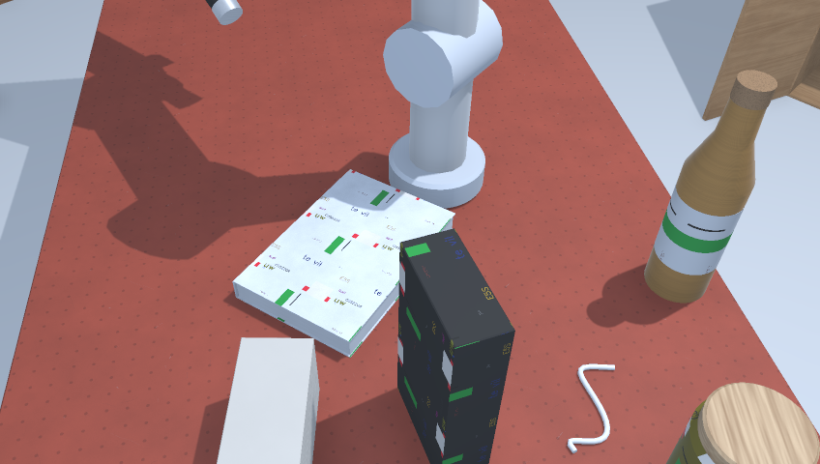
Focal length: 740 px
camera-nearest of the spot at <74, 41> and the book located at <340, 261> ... The book located at <340, 261>
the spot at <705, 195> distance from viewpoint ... 621 mm
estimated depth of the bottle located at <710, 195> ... 618 mm
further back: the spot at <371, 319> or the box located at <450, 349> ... The spot at <371, 319>
